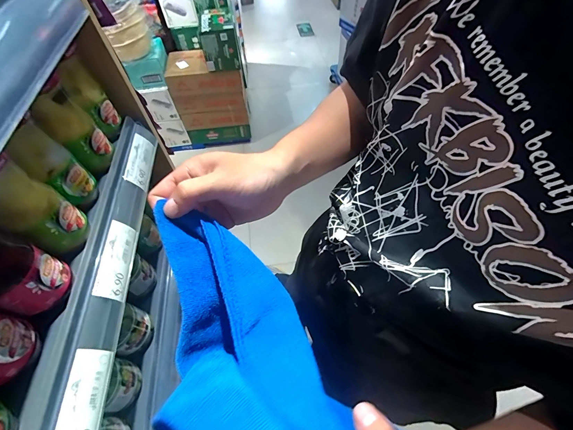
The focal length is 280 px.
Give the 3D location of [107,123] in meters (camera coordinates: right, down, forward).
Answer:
(-0.268, -0.137, 0.417)

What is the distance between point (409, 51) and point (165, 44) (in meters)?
1.792

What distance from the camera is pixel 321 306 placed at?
1.233 ft

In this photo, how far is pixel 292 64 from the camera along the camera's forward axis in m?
2.466

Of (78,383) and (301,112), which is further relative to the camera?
(301,112)

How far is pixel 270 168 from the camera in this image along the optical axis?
256mm

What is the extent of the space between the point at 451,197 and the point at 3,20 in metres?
0.404

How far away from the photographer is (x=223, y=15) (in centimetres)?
143.6

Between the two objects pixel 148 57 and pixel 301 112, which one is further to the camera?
pixel 301 112

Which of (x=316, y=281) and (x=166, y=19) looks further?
(x=166, y=19)

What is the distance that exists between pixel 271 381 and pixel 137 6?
1.774m

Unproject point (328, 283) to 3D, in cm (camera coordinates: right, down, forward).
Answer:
(5.4, 8.8, 35.9)

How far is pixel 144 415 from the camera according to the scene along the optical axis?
40.5cm

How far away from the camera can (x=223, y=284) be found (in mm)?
211

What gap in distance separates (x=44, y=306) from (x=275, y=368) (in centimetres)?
25.0

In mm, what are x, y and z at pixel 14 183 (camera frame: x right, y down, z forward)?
(-255, -29, 260)

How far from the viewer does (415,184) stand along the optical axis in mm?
253

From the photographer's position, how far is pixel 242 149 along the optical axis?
1949 millimetres

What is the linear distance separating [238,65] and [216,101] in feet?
0.829

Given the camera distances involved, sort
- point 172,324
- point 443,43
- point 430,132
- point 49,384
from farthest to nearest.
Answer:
point 172,324 → point 49,384 → point 430,132 → point 443,43

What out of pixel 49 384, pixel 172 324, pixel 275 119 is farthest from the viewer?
pixel 275 119

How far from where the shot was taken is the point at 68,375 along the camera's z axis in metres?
0.263

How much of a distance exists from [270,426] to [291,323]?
8.2 centimetres
